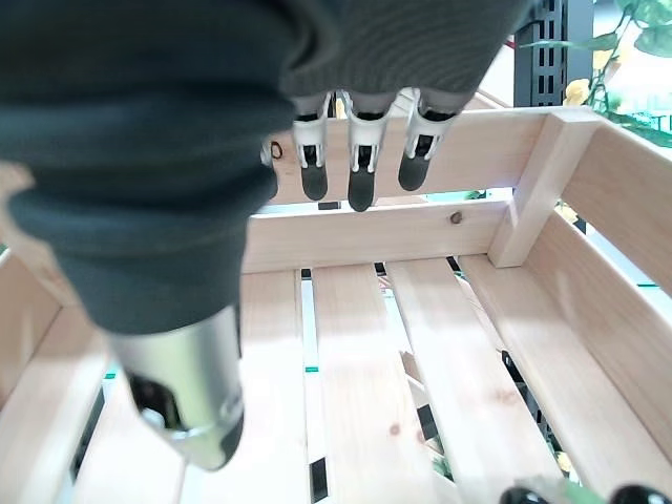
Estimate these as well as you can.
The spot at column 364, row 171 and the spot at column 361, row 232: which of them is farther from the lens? The spot at column 361, row 232
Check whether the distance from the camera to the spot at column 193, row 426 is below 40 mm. No
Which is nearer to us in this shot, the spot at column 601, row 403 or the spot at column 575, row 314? The spot at column 601, row 403
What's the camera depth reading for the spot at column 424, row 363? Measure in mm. 268 mm
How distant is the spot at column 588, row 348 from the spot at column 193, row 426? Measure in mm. 316 mm
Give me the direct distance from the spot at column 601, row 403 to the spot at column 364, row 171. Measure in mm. 241 mm
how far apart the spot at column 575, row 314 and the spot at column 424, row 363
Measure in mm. 141 mm
